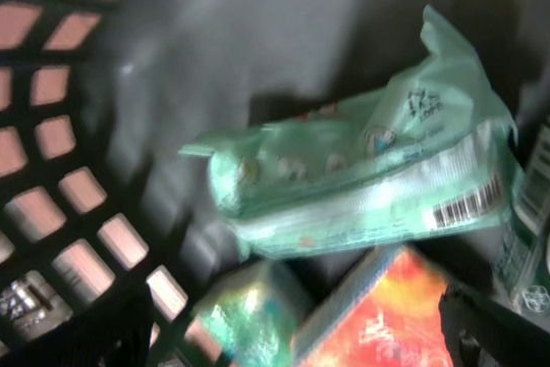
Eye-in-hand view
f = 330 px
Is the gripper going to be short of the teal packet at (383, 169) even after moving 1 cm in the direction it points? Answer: Yes
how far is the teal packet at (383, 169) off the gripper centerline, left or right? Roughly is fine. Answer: Right by 3 cm
